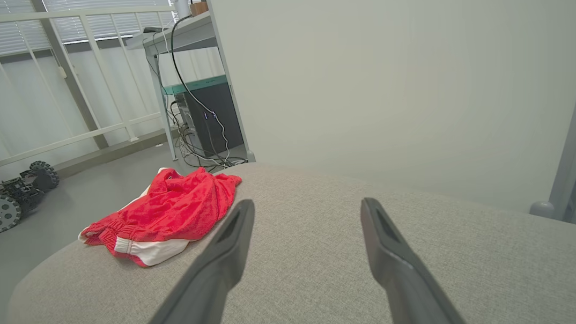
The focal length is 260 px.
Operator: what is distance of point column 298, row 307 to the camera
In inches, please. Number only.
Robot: 8.7
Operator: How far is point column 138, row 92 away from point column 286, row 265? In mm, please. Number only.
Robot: 2734
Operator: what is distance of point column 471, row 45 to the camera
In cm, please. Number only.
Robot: 49.2
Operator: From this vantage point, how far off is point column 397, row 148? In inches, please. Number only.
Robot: 26.4
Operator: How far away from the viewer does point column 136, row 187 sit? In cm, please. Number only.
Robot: 171.2
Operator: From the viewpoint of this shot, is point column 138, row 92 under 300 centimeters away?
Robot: yep
